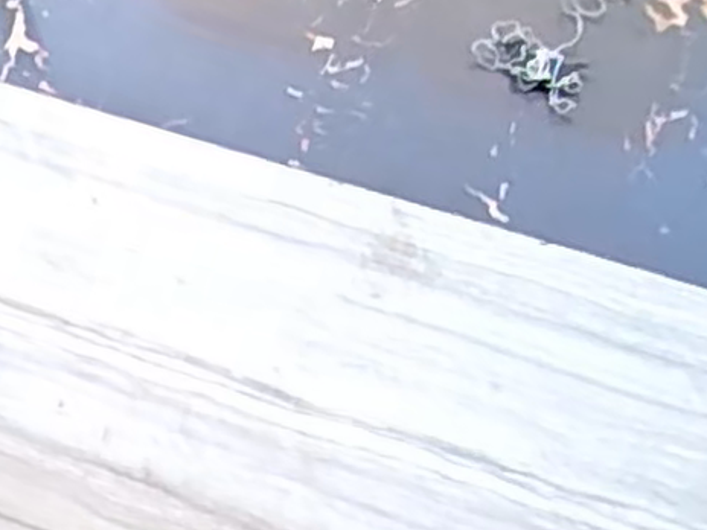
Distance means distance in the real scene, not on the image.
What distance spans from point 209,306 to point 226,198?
0.074 m

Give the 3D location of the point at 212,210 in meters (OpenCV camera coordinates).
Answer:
(-0.077, -0.030, 0.587)

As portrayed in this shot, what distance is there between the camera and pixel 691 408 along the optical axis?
521 mm

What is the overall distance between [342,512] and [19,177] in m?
0.269

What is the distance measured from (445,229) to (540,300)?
66 millimetres

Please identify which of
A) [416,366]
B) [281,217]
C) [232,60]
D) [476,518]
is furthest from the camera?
[232,60]

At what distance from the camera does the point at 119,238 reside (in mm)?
574

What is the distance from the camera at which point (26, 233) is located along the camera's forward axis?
1.878 feet

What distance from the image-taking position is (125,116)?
0.622 metres

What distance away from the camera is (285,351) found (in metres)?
0.531

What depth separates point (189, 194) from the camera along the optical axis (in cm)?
59.3

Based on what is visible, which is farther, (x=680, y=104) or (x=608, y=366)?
(x=680, y=104)

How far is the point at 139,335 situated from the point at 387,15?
28.1 cm

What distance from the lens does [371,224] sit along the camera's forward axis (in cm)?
58.3

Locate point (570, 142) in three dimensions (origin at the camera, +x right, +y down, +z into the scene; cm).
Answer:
(12.5, -7.0, 62.7)

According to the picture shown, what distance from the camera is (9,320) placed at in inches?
20.97

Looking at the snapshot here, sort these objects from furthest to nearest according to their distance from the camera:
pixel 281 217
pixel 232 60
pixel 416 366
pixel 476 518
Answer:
pixel 232 60
pixel 281 217
pixel 416 366
pixel 476 518

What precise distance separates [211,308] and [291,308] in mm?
41

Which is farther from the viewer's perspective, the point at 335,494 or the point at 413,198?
the point at 413,198

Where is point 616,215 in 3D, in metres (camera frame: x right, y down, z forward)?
(0.143, -0.027, 0.593)

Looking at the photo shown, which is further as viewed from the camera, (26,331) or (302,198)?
(302,198)

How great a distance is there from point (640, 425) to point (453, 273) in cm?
12.2

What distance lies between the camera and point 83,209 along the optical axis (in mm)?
584
